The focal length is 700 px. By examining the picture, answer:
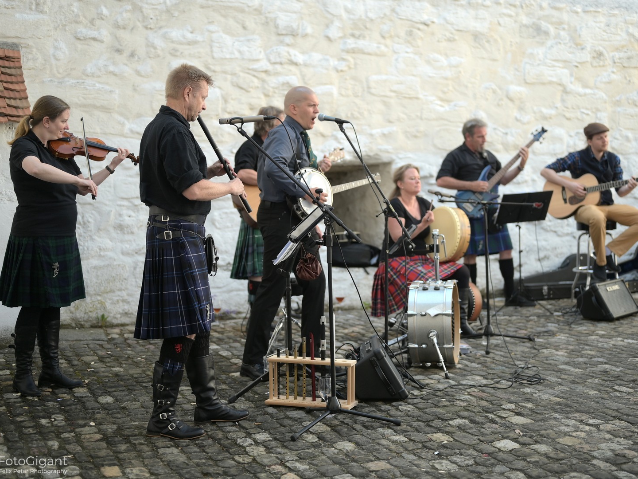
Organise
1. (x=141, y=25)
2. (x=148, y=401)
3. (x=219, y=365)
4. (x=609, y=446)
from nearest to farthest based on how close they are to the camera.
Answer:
1. (x=609, y=446)
2. (x=148, y=401)
3. (x=219, y=365)
4. (x=141, y=25)

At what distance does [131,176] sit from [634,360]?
15.1 ft

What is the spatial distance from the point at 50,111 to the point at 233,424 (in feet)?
7.33

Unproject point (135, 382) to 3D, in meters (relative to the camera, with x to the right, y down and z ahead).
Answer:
(-1.22, 0.95, 4.67)

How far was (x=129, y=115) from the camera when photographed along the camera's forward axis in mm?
6606

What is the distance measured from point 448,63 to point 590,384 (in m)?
4.43

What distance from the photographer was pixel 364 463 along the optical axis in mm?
3279

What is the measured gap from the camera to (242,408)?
4155mm

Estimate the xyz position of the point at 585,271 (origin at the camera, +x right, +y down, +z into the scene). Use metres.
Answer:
(2.81, 0.34, 7.32)

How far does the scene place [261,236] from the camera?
6.11 m

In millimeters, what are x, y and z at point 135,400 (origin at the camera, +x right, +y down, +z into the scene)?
(-1121, 981, 4287)

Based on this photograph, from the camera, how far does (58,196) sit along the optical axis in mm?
4486

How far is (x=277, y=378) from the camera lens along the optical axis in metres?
4.21

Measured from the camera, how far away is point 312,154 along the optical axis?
4983 millimetres

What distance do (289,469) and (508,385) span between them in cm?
191

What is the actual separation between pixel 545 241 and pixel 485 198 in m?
1.65

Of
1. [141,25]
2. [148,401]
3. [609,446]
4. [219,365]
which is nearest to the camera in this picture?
[609,446]

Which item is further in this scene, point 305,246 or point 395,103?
point 395,103

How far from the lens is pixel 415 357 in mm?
4994

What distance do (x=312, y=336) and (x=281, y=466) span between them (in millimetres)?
1024

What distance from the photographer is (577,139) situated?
8.40 m

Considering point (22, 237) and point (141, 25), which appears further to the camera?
point (141, 25)
